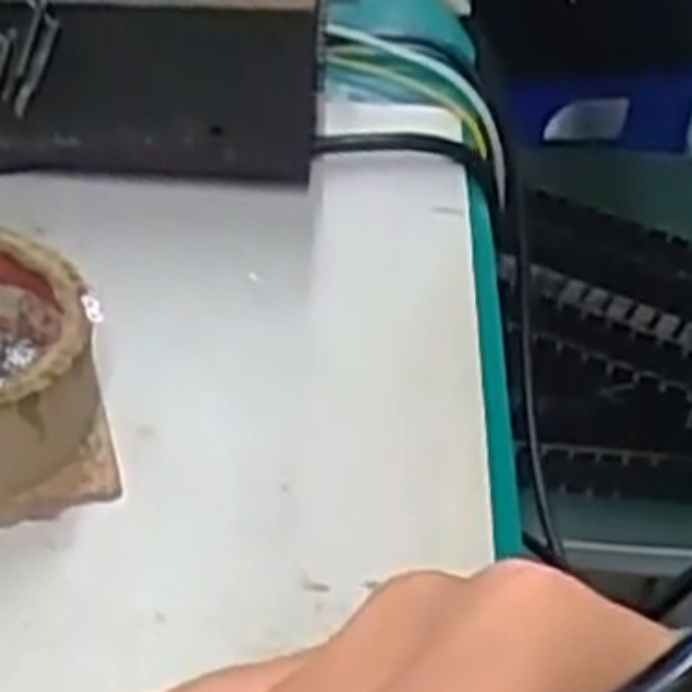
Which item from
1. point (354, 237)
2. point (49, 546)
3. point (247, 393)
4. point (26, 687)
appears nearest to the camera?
point (26, 687)

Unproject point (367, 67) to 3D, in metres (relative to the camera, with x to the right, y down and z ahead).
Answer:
(0.008, -0.113, 0.596)

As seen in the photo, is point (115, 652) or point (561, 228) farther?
point (561, 228)

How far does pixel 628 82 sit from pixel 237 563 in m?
1.02

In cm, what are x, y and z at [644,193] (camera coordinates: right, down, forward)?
(21.2, -10.7, 105.7)

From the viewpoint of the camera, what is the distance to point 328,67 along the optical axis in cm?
58.6

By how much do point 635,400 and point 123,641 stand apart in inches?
19.13

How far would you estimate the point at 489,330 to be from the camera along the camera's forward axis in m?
0.48

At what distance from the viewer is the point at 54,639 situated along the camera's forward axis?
1.214 ft

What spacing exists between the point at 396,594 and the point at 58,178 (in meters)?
0.32

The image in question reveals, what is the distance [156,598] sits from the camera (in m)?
0.38

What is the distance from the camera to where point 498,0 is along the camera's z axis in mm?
1211

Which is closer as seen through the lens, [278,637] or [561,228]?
[278,637]

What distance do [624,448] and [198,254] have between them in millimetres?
374

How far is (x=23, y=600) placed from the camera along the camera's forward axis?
1.244 feet

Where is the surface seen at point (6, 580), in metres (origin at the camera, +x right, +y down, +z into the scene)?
(-0.094, 0.065, 0.385)

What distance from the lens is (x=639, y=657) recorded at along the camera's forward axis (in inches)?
8.64

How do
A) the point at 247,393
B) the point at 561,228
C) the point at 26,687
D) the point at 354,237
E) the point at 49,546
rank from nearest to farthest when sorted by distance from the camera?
the point at 26,687 → the point at 49,546 → the point at 247,393 → the point at 354,237 → the point at 561,228

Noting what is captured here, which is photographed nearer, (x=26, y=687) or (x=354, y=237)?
(x=26, y=687)

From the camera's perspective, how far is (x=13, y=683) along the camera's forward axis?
35.8cm

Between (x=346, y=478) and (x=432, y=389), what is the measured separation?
1.82 inches

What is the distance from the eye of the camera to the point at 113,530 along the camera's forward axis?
15.86 inches

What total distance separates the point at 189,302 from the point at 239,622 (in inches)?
5.24
